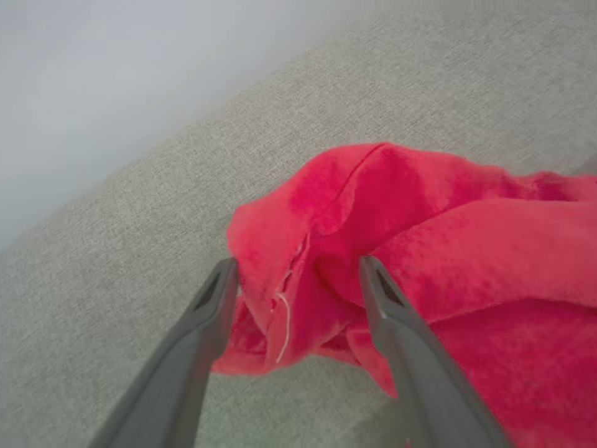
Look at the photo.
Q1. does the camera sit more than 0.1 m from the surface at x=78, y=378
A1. Yes

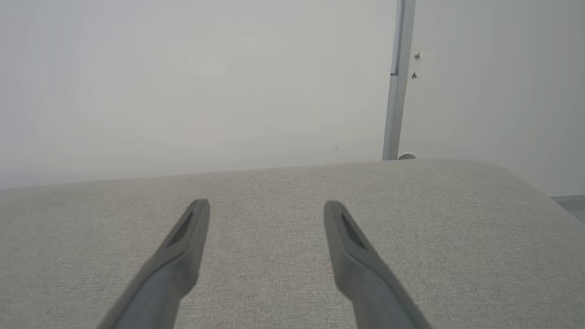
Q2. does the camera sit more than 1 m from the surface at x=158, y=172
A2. No

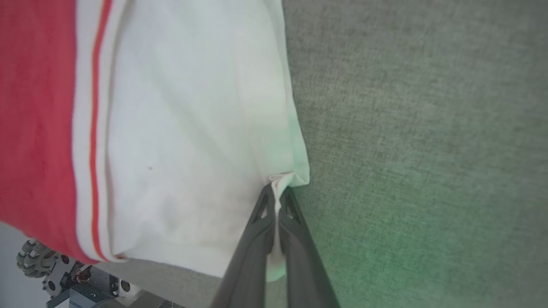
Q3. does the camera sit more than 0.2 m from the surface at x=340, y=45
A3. No

